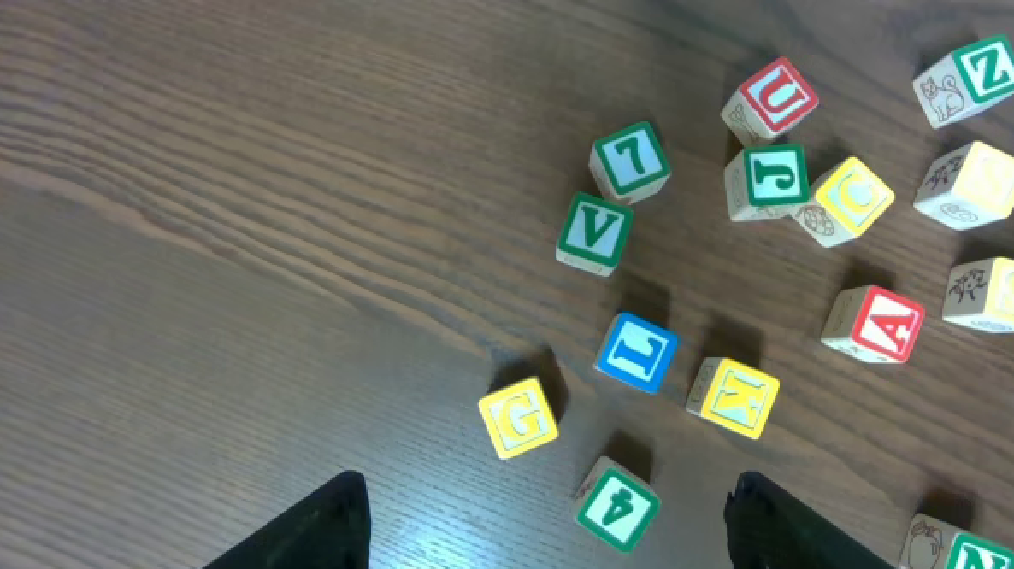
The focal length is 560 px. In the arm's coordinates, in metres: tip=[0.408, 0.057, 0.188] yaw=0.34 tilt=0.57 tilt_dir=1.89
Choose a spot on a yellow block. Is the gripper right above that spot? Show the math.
Yellow block: pixel (515, 409)
Going straight down, the gripper lands at: (535, 420)
Gap right in the picture ≈ -0.009 m
Gap up in the picture ≈ 0.005 m
Picture right, in the arm's axes = (cos(yaw), sin(yaw)) = (cos(0.34), sin(0.34)) = (0.943, 0.333)
Picture up, in the arm's axes = (-sin(yaw), cos(yaw)) = (-0.333, 0.943)
Move = gap right · picture right + gap up · picture up = -0.009 · (0.943, 0.333) + 0.005 · (-0.333, 0.943) = (-0.010, 0.002) m
Target = tip + move = (0.408, 0.057) + (-0.010, 0.002) = (0.398, 0.059) m
Length of the move = √((-0.010)² + 0.002²) = 0.010 m
Lined up (within 0.02 m)? 0.010 < 0.02, so yes
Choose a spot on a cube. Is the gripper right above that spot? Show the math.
Cube: pixel (773, 99)
Going straight down, the gripper lands at: (535, 420)
Gap right in the picture ≈ 0.116 m
Gap up in the picture ≈ 0.156 m
Picture right, in the arm's axes = (cos(yaw), sin(yaw)) = (cos(0.34), sin(0.34)) = (0.943, 0.333)
Picture up, in the arm's axes = (-sin(yaw), cos(yaw)) = (-0.333, 0.943)
Move = gap right · picture right + gap up · picture up = 0.116 · (0.943, 0.333) + 0.156 · (-0.333, 0.943) = (0.057, 0.186) m
Target = tip + move = (0.408, 0.057) + (0.057, 0.186) = (0.465, 0.243) m
Length of the move = √(0.057² + 0.186²) = 0.195 m
Lined up (within 0.02 m)? 0.195 ≥ 0.02, so no
